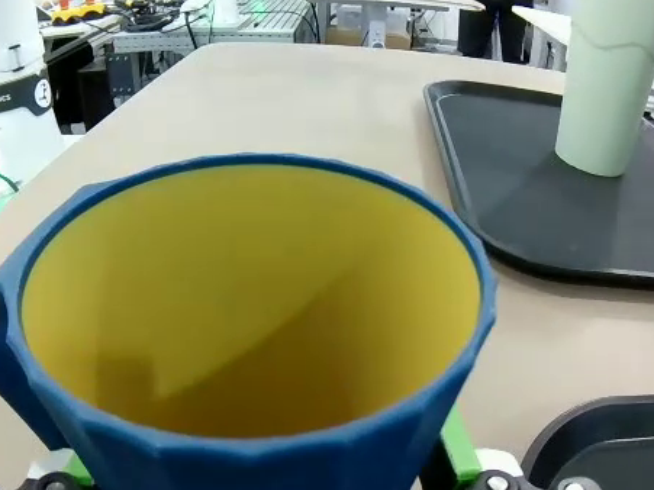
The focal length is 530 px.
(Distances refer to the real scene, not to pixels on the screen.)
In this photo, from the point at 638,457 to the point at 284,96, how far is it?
45.2 centimetres

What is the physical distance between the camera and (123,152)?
395 mm

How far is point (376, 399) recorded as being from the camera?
12.5cm

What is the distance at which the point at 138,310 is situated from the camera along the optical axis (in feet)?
0.378

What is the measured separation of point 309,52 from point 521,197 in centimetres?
42.7

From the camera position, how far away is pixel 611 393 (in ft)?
0.687

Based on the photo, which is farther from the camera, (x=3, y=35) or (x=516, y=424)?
(x=3, y=35)

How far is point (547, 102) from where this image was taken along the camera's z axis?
541 mm

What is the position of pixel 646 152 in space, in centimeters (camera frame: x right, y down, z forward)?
(32.0, -9.1, 45.1)

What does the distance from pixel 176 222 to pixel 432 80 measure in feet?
1.772

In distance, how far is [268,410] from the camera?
15.0 cm

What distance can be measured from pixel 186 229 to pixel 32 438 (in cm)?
12.9

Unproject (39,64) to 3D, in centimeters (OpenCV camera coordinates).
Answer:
(-35.7, -23.0, 56.3)

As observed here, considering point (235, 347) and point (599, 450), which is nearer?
point (235, 347)

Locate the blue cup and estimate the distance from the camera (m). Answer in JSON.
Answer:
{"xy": [254, 367], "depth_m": 0.142}

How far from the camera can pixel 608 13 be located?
32.3 centimetres

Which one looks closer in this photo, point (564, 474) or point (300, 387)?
point (300, 387)

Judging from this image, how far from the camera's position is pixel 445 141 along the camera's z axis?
41.5 centimetres
